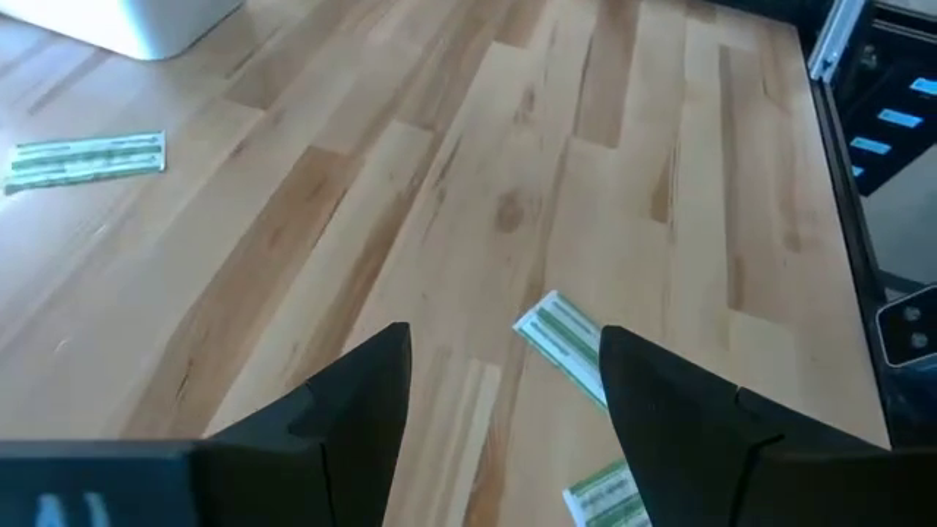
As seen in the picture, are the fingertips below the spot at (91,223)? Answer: Yes.
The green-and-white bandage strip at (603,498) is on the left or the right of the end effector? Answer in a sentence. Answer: The green-and-white bandage strip at (603,498) lies to the gripper's right.
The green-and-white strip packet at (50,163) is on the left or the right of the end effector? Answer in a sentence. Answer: The green-and-white strip packet at (50,163) lies to the gripper's left.
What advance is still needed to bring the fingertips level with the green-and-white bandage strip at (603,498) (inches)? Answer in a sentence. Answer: Counting only the direction the gripper points, the green-and-white bandage strip at (603,498) is ahead of the jaw tips by 3.3in.
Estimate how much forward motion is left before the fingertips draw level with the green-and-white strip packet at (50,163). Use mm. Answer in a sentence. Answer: The fingertips would draw level with the green-and-white strip packet at (50,163) after a forward move of 207mm.
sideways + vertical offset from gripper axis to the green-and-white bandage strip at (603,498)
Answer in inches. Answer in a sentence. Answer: To center the green-and-white bandage strip at (603,498) on the tool axis, the gripper moves 2.2in right and 5.2in down.
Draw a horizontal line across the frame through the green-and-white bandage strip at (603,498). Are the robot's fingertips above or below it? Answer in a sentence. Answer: The robot's fingertips appear above the green-and-white bandage strip at (603,498) in the frame.
